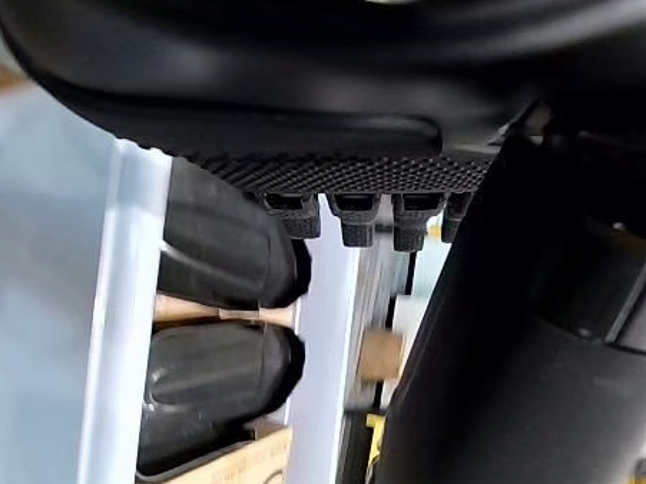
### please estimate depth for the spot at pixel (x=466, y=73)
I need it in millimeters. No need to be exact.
52 millimetres.

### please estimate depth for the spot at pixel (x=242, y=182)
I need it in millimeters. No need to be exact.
102 millimetres.

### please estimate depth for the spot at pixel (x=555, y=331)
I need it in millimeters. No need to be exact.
56 millimetres.

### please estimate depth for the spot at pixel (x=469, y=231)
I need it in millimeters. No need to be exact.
66 millimetres.

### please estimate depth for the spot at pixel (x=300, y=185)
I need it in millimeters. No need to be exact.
97 millimetres.

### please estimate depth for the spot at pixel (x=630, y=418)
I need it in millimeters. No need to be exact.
55 millimetres.

